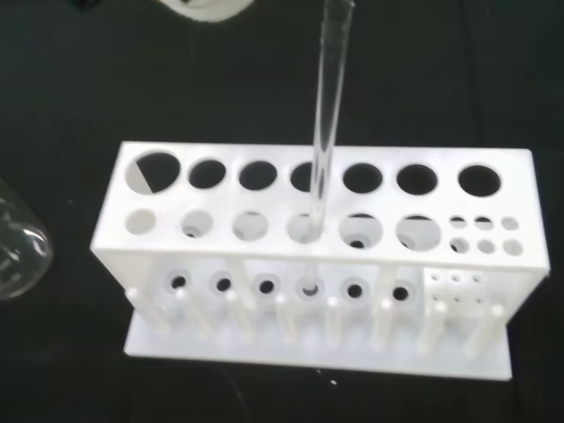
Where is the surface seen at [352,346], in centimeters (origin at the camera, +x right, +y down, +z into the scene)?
(4.2, 8.1, 32.7)

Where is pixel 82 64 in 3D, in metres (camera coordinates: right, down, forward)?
(-0.175, -0.129, 0.483)

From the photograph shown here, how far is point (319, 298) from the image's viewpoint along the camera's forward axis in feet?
1.130

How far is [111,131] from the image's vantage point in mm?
440

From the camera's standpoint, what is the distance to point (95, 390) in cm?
33.2

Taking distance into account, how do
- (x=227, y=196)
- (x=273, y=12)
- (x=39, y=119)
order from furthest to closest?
(x=273, y=12)
(x=39, y=119)
(x=227, y=196)

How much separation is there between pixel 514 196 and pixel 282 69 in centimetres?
24.9

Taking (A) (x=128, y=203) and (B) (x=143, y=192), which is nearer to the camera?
(A) (x=128, y=203)

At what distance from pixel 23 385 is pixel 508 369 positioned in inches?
11.37

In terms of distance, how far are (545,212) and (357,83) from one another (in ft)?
0.575

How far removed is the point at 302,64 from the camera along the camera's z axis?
46.4 centimetres

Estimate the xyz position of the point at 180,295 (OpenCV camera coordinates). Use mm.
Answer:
(-54, 45, 289)

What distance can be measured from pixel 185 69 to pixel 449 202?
11.15 inches

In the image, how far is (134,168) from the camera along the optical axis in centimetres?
31.6

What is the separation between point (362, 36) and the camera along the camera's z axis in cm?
47.7

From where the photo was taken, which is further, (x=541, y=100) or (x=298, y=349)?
(x=541, y=100)

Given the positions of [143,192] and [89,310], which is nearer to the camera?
[143,192]

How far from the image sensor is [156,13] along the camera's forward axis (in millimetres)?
512

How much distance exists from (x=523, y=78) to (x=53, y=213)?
376 millimetres

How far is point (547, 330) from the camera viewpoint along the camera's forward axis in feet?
1.089

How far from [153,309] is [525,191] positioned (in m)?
0.209

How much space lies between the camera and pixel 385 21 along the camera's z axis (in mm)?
484

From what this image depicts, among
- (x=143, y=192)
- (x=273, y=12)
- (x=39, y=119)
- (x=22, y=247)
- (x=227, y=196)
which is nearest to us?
(x=227, y=196)
